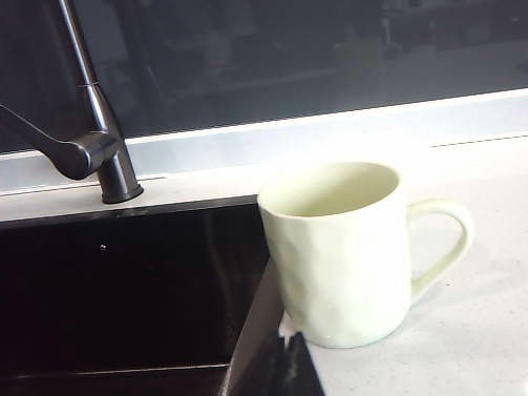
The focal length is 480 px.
**Question:** narrower than 5cm, the mug near x=335, y=217?
A: No B: Yes
**Answer:** A: No

**Question:** What distance is there between the mug near x=335, y=217 and the faucet near x=98, y=151?
A: 83.6cm B: 180.4cm C: 38.8cm D: 389.4cm
**Answer:** C: 38.8cm

